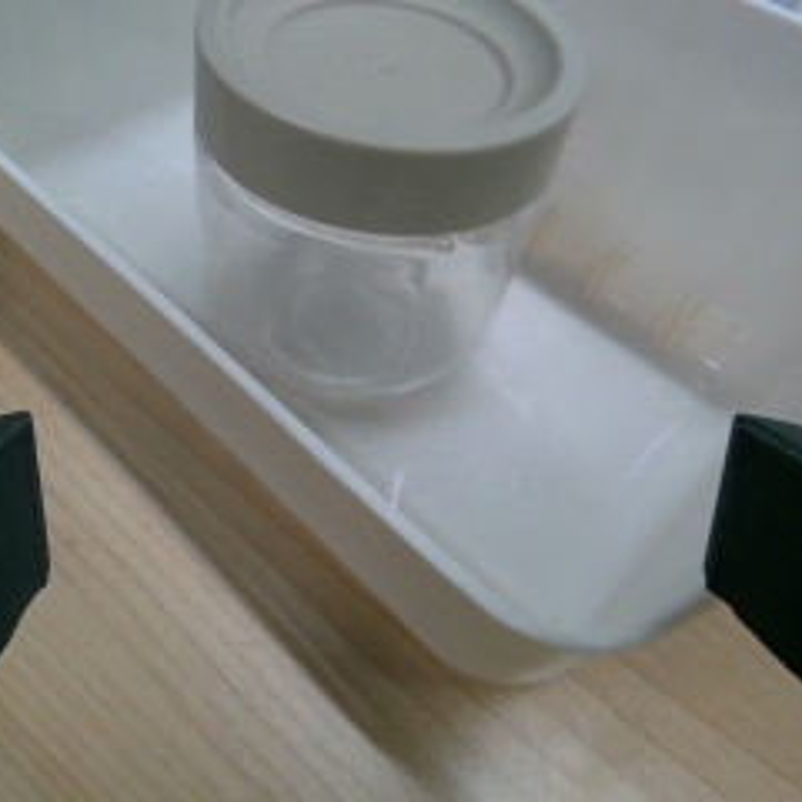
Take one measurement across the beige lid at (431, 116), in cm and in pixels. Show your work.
Physical size ≈ 7.0 cm
Opposite edges: (198, 116), (569, 116)
Size in pixels = 569 - 198 = 371 px
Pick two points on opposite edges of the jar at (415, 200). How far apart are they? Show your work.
Physical size ≈ 7.1 cm
Opposite edges: (202, 200), (539, 200)
Size in pixels = 539 - 202 = 337 px
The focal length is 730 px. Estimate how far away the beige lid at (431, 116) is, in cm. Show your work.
Depth = focal length × physical size / size in pixels = 730 × 7.0 / 371 = 13.8 cm
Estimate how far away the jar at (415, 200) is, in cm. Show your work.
Depth = focal length × physical size / size in pixels = 730 × 7.1 / 337 = 15.4 cm
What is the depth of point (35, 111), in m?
0.232
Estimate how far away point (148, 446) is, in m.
0.190
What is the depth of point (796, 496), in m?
0.077
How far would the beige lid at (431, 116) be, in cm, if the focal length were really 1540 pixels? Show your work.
Depth = focal length × physical size / size in pixels = 1540 × 7.0 / 371 = 29.1 cm
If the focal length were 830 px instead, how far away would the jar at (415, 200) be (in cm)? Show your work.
Depth = focal length × physical size / size in pixels = 830 × 7.1 / 337 = 17.5 cm
